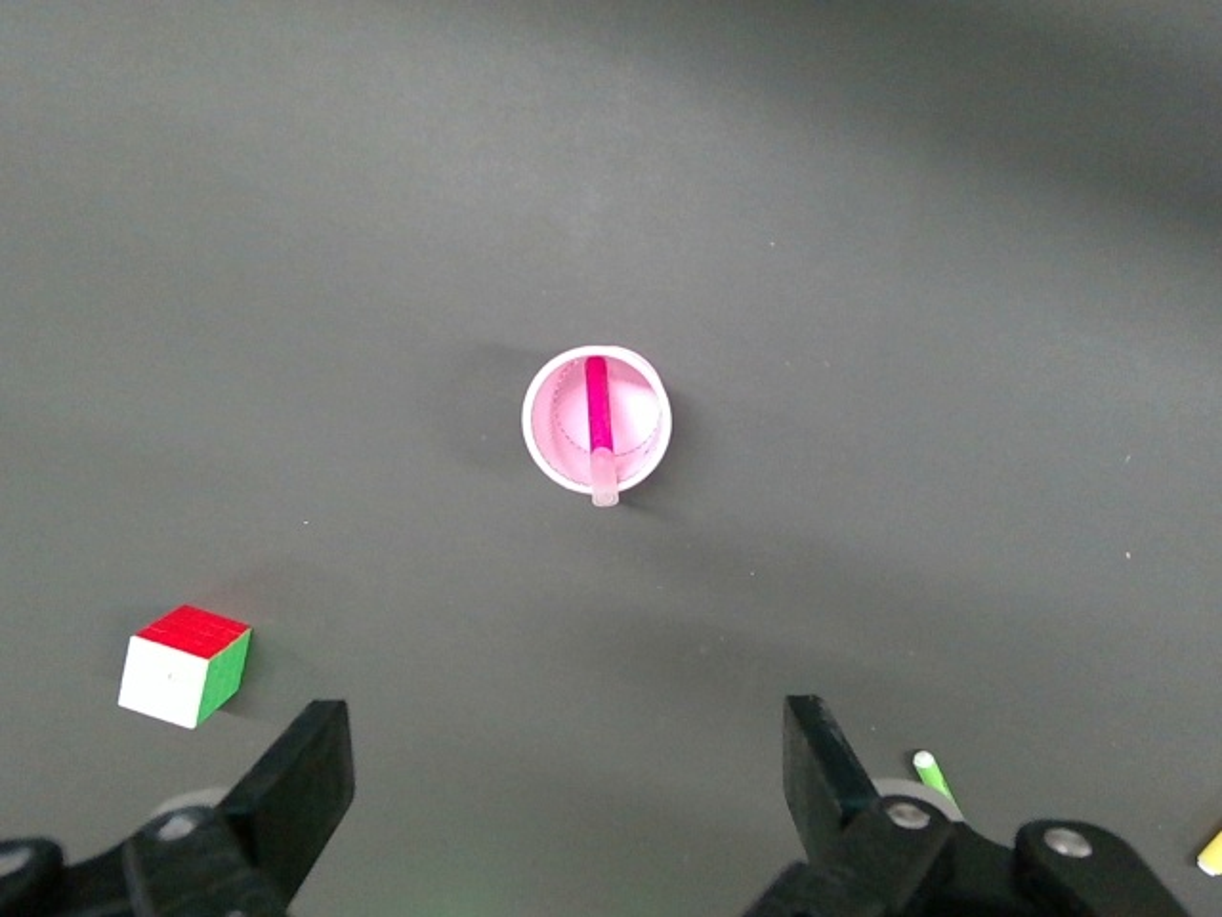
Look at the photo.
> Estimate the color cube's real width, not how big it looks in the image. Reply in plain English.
Around 8.5 centimeters, I'd say.
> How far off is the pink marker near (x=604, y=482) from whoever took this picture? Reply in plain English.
Roughly 45.6 centimeters from the viewpoint.
